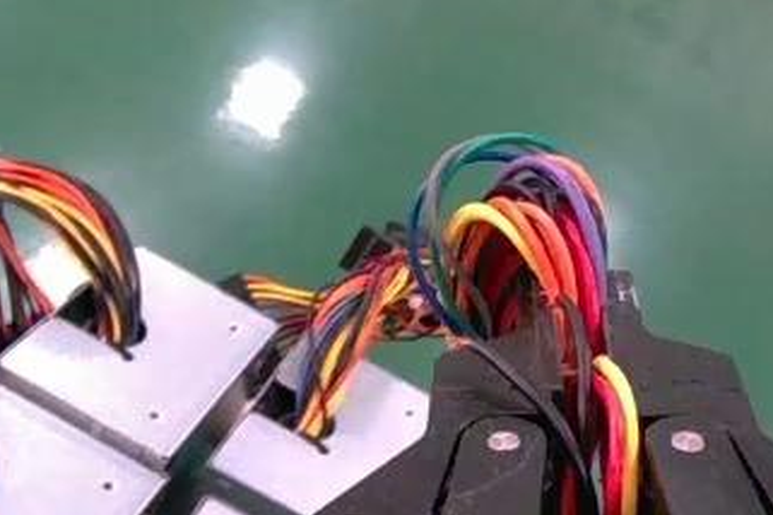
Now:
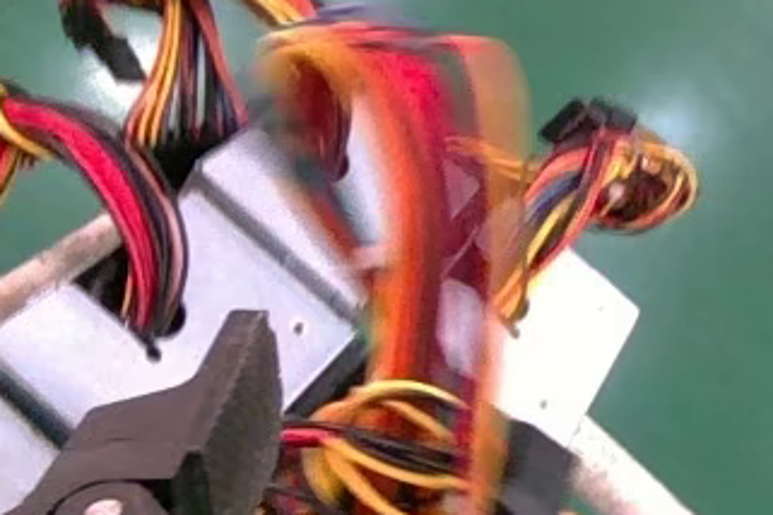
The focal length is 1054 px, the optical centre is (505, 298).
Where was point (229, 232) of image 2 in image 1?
[34, 414]
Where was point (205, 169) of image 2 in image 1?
[5, 364]
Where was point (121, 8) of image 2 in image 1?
out of view
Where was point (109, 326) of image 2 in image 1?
out of view
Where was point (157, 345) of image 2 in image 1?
out of view
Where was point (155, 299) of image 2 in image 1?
out of view
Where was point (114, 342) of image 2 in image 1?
out of view
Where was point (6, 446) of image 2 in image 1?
out of view
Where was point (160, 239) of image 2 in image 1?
out of view
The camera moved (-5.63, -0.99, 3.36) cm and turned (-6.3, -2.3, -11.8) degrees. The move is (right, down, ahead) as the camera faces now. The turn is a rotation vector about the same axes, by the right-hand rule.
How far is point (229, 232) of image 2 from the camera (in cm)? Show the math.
Same point in image 1: (34, 414)
Lens distortion: small
Corrected for the turn = (34, 414) rotated by (6.3, 2.3, 11.8) degrees = (82, 205)
Shift in x = 82 - 229 = -147 px
Pixels from centre = 82 - 505 = -423 px
Depth = (focal length · move right - pixels from centre · move ahead) / shift = (1054 · (-5.63) - (-423) · 3.36) / (-147) = (-5934.02 - (-1421.28)) / (-147) = -4512.74 / (-147) = 30.7 cm
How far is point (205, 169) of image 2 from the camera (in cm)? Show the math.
Same point in image 1: (5, 364)
Lens distortion: small
Corrected for the turn = (5, 364) rotated by (6.3, 2.3, 11.8) degrees = (63, 151)
Shift in x = 63 - 205 = -142 px
Pixels from centre = 63 - 505 = -442 px
Depth = (focal length · move right - pixels from centre · move ahead) / shift = (1054 · (-5.63) - (-442) · 3.36) / (-142) = (-5934.02 - (-1485.12)) / (-142) = -4448.9 / (-142) = 31.3 cm
